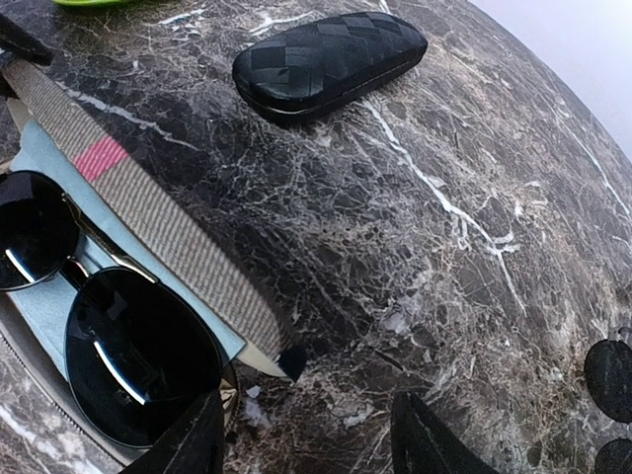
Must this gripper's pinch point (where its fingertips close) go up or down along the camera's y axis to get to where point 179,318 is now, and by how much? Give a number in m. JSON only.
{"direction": "up", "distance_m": 0.026}

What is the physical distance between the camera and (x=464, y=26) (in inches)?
12.50

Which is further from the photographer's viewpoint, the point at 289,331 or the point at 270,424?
the point at 270,424

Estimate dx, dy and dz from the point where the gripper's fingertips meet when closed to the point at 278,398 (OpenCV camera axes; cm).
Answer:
(-1.2, 1.7, 4.1)

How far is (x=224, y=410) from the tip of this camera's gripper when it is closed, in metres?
0.029

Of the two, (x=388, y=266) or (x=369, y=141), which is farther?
(x=369, y=141)

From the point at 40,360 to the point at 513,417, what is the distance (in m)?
0.237

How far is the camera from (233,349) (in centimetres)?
10.6

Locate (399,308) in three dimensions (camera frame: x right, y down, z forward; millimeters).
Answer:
(47, 35, 164)

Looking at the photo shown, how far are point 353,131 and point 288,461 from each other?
0.600 feet

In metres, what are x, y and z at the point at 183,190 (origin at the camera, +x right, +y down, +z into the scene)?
(-0.062, -0.024, 0.161)

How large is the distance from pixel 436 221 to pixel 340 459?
0.140 meters

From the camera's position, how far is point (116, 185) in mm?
67

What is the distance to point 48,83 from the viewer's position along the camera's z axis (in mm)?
72

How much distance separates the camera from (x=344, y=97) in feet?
0.603

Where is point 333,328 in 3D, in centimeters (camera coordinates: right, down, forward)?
(1.2, 4.2, 15.2)

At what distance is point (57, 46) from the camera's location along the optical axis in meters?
0.178

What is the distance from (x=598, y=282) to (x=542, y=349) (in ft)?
0.363

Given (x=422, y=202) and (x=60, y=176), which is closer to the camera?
(x=60, y=176)

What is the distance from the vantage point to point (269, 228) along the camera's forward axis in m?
0.164

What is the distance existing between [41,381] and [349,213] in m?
0.162

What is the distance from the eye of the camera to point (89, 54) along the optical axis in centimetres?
18.1

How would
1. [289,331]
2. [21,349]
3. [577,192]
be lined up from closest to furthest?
[289,331]
[21,349]
[577,192]

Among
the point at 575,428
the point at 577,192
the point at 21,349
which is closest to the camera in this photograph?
the point at 21,349

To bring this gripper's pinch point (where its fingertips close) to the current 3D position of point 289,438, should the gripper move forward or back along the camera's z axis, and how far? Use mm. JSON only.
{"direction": "forward", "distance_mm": 35}

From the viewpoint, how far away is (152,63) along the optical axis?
18.8 centimetres

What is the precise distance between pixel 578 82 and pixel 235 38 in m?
0.478
